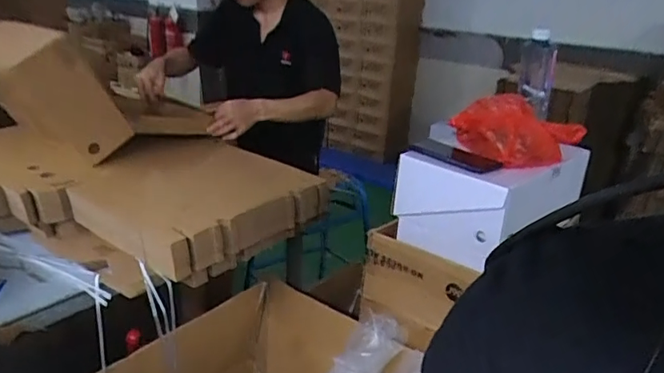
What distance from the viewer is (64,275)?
93.6 cm

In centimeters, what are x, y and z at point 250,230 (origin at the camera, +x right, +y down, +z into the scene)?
(-14.4, 7.8, 93.3)

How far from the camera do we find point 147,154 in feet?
3.662

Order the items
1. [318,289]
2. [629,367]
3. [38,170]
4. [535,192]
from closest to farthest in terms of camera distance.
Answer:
[629,367] → [535,192] → [38,170] → [318,289]

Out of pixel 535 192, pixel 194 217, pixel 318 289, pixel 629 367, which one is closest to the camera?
pixel 629 367

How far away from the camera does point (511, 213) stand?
0.891 m

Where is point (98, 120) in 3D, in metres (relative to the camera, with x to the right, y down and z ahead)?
(-0.452, -0.128, 1.028)

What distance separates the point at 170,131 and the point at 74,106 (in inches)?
9.58

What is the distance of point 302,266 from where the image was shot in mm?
2119

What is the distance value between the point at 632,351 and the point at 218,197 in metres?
1.099

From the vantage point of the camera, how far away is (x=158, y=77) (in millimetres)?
1450

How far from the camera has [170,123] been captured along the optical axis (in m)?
1.167

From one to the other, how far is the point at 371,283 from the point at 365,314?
0.065 meters

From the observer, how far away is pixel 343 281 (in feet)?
5.243

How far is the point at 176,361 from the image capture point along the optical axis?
107.0 centimetres

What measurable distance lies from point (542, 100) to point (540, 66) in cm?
6.9

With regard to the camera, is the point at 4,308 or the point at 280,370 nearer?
the point at 4,308

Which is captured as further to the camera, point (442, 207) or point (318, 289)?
point (318, 289)

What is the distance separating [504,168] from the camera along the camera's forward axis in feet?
3.036

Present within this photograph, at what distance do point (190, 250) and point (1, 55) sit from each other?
20.12 inches

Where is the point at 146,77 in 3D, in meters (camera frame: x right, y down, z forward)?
(-0.494, -0.290, 1.406)

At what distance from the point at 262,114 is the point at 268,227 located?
0.451 meters

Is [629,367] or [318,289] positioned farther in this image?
[318,289]
